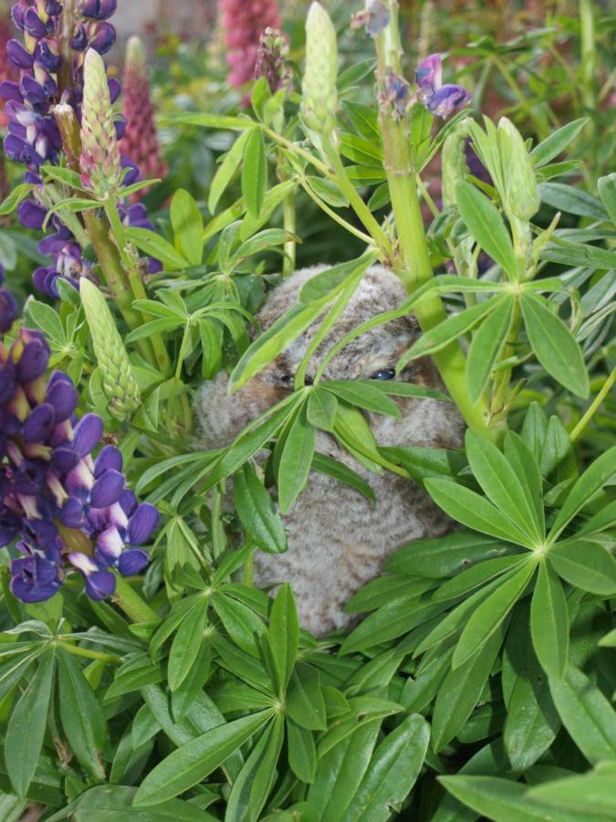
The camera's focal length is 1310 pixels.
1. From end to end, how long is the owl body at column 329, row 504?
It's about 23 centimeters long.
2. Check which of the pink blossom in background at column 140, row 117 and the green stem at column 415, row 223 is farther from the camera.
The pink blossom in background sits farther back.
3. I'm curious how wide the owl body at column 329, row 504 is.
The owl body at column 329, row 504: about 16 centimeters.
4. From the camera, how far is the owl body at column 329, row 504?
Estimated at 83 centimeters.
